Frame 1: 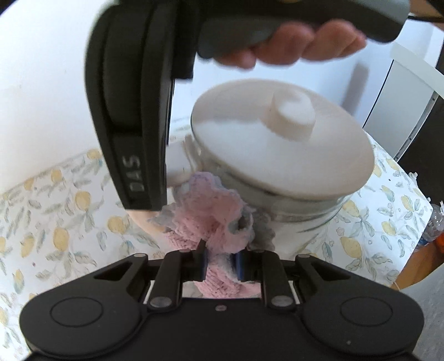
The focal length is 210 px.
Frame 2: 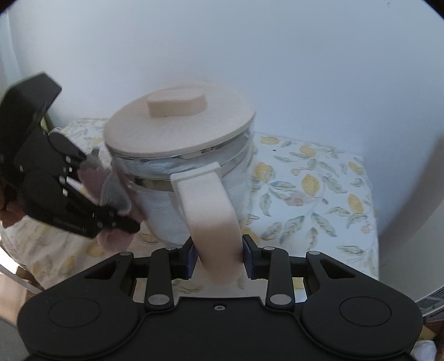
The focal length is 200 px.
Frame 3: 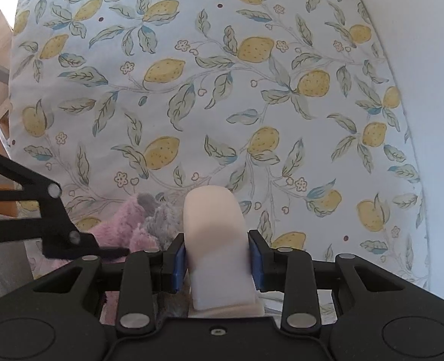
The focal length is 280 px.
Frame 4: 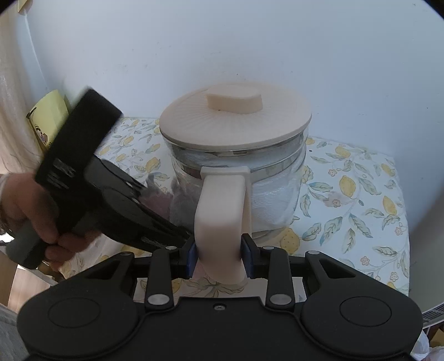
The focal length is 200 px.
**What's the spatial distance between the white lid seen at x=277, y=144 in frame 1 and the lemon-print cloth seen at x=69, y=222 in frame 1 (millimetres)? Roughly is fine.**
320 millimetres.

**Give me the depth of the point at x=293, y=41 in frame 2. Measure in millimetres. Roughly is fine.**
292 millimetres.

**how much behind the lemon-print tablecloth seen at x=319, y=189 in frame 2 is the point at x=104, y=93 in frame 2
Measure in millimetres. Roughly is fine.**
214 millimetres.

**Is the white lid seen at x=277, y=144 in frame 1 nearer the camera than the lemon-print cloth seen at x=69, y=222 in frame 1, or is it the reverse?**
The white lid.

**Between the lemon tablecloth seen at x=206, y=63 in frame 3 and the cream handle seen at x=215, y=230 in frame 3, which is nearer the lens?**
The cream handle.

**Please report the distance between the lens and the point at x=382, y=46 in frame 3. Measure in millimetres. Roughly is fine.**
311 millimetres.

